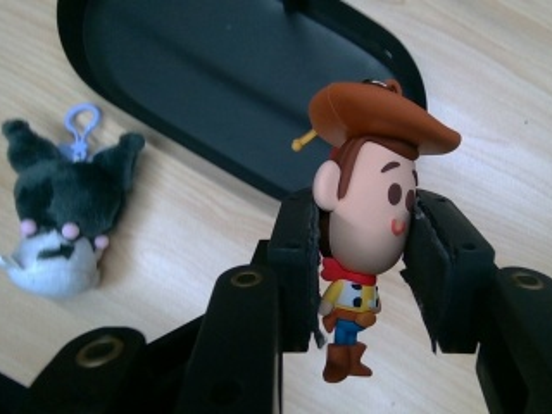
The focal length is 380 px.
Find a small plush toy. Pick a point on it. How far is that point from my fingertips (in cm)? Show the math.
Where the fingertips would meet: at (361, 235), depth: about 11.2 cm
Small plush toy: at (69, 192), depth: about 25.8 cm
Ahead = object depth - fingertip depth = 25.8 - 11.2 = 14.6 cm
Right of the fingertips: about -19.0 cm
Down from the fingertips: about -1.9 cm
Total distance = sqrt(ahead^2 + right^2 + down^2) = sqrt(14.6^2 + (-19.0)^2 + (-1.9)^2) = 24.0 cm
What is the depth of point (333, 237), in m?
0.099
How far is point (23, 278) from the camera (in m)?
0.250
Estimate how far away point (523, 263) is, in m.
0.307
